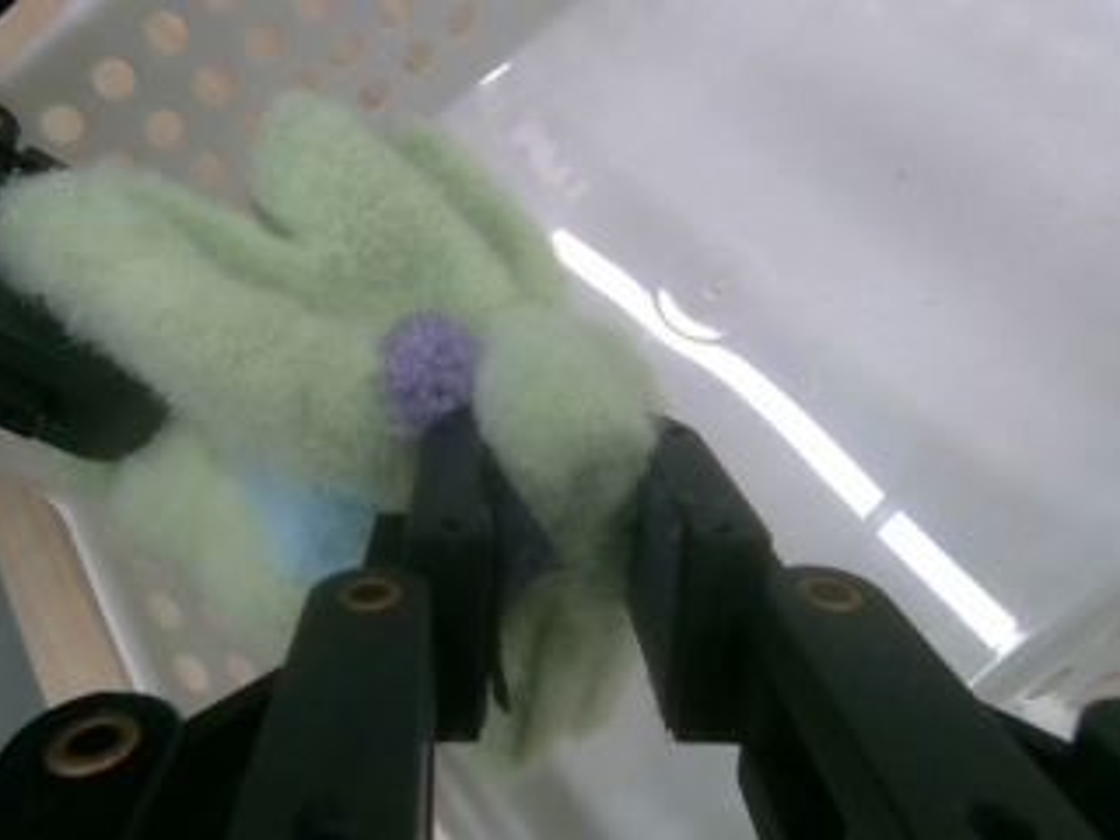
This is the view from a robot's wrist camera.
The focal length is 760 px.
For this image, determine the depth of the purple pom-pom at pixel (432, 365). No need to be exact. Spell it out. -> Nine centimetres.
